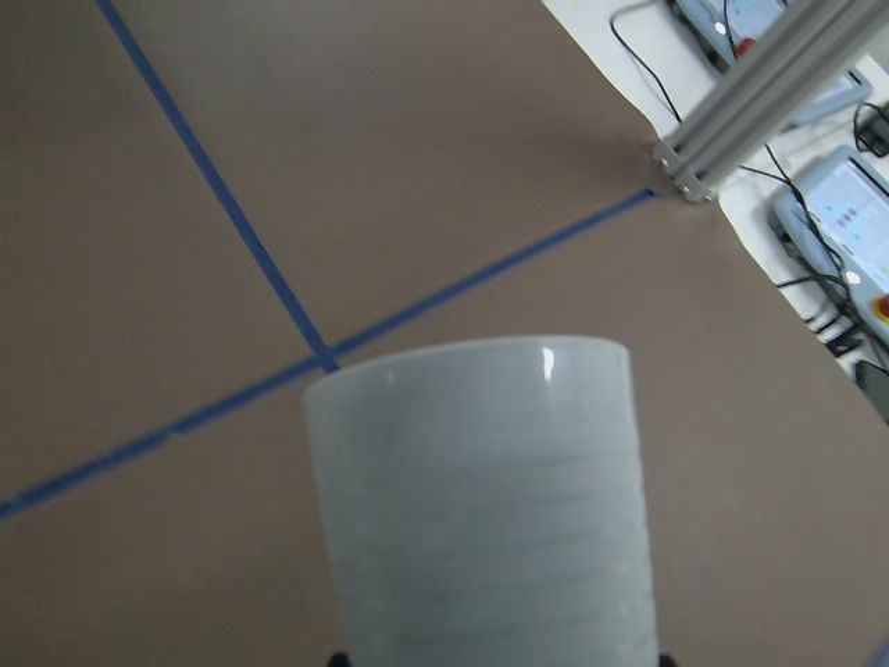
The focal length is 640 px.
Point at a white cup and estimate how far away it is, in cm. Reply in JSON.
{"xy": [479, 468], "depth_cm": 13.2}
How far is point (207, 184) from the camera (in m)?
0.454
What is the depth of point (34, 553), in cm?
33.1
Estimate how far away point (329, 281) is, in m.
0.451
